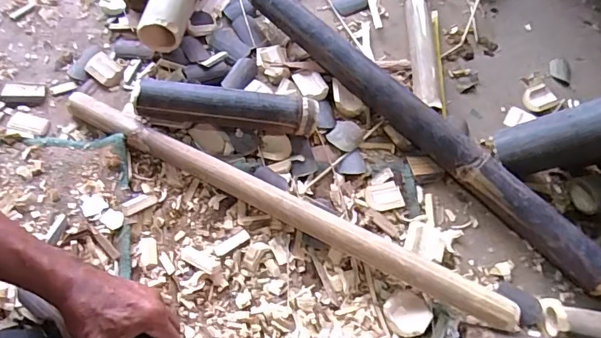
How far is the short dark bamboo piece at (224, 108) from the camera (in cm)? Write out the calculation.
Opposite edges: (131, 97), (318, 118)
True size ~ 28.1 cm
Size in the image = sqrt((318 - 131)**2 + (118 - 97)**2) = 188 px
Focal length ~ 430 px
Distance from the camera = focal length * true size / size in the image = 430 * 28.1 / 188 = 64.3 cm
